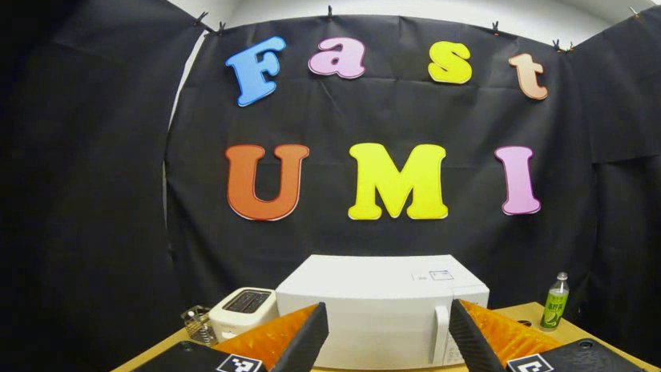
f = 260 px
How far from the camera would you say the spot at pixel [347, 212] is in meters? Tell me briefly. Answer: Approximately 0.824m.
How far from the camera would you say the spot at pixel [284, 235] is in meters? Tell me briefly. Answer: The camera is 0.830m from the spot at pixel [284, 235].
Find the distance between the spot at pixel [413, 62] and the camera. (in meters) Tell me briefly. Answer: 0.855m from the camera.
Is it the spot at pixel [528, 367] or the spot at pixel [558, 140] that's closer to the camera? Tell me briefly. Answer: Going with the spot at pixel [528, 367].
If you measured straight from the spot at pixel [347, 212] to the spot at pixel [521, 85] with a ruler, what would you get in meters? Tell me briefly. Answer: That's roughly 0.918m.
